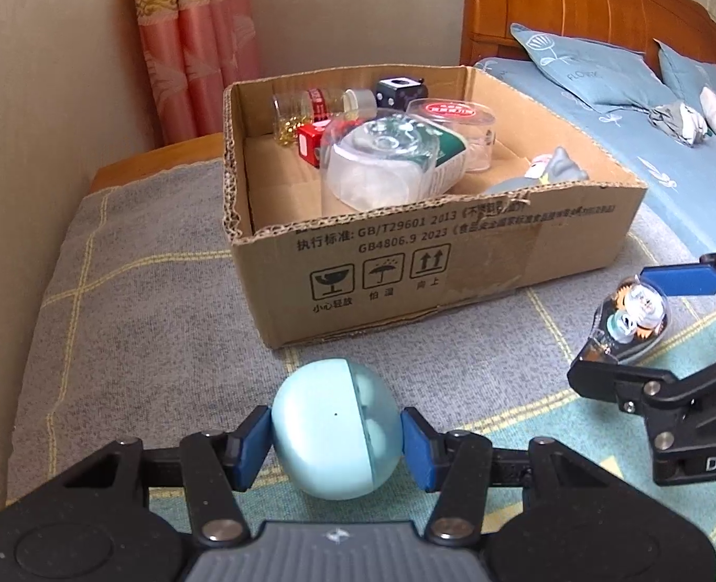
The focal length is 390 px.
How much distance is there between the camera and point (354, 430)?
0.128 m

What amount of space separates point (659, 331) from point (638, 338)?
1.7 cm

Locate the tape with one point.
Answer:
(630, 322)

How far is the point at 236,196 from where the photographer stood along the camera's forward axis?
0.539 feet

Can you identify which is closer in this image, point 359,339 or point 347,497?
point 347,497

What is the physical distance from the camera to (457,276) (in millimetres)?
200

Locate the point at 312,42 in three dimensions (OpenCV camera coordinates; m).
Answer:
(-0.137, -0.831, 1.108)

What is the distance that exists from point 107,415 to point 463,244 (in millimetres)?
204

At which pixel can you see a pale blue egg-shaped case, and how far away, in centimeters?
[337,429], 12.8 centimeters

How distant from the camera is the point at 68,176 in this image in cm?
30.7

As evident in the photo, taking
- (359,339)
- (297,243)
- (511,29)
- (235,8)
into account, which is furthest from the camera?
(511,29)

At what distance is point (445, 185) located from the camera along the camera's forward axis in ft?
0.816

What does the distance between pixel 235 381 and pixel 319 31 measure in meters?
1.279

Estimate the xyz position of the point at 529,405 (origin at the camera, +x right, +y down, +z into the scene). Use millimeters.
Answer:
(89, 57, 181)

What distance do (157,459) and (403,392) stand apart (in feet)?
0.417

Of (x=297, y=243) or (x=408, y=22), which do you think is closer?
(x=297, y=243)

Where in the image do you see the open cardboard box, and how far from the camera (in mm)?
(421, 264), 184 mm

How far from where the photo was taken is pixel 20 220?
0.221 metres

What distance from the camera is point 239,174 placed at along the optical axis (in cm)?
21.1

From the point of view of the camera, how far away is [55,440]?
6.13 inches
